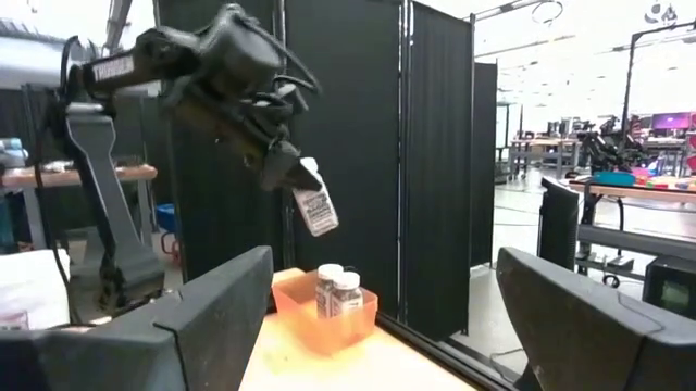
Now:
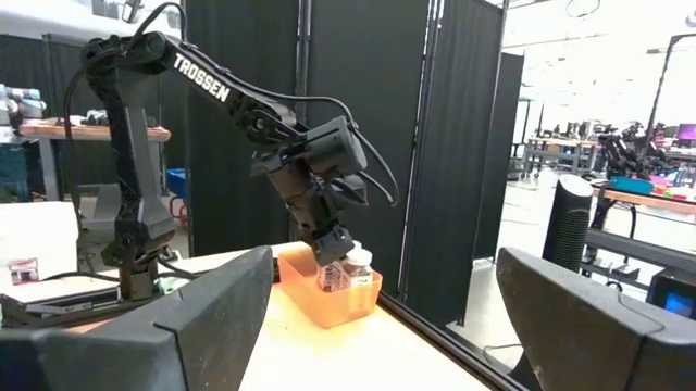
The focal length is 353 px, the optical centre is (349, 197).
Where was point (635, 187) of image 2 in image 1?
[618, 180]
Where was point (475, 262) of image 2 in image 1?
[472, 269]
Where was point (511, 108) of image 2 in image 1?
[490, 114]
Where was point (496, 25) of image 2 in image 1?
[466, 38]
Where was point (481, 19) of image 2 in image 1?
[450, 33]
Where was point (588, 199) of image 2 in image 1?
[575, 196]
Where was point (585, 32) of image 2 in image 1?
[553, 35]
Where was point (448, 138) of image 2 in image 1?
[432, 150]
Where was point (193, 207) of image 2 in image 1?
[184, 241]
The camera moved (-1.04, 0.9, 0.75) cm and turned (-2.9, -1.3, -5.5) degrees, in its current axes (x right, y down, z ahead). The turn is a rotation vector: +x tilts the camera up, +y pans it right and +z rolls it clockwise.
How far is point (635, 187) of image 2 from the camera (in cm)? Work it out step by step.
Same point in image 1: (618, 180)
Lens distortion: small
Without the rotation = (618, 180) rotated by (2.9, 1.3, 5.5) degrees = (633, 188)
Parallax in x = 633 − 635 = -2 px, too small to triangulate
Depth by eye ≈ 212.4 cm
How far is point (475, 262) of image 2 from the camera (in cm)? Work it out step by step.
Same point in image 1: (472, 269)
Lens distortion: small
Without the rotation = (472, 269) rotated by (2.9, 1.3, 5.5) degrees = (473, 263)
Parallax in x = 473 − 475 = -2 px, too small to triangulate
Depth by eye ≈ 304.9 cm
